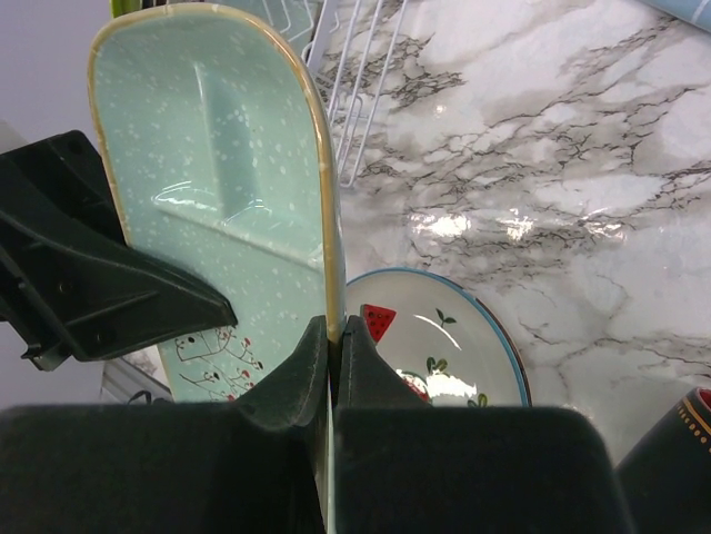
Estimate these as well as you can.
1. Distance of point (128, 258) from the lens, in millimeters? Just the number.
194
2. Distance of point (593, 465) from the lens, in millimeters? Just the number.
31
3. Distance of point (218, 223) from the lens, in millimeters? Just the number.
174
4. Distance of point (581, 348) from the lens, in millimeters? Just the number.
282
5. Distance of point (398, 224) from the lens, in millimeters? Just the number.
379
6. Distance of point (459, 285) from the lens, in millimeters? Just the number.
312
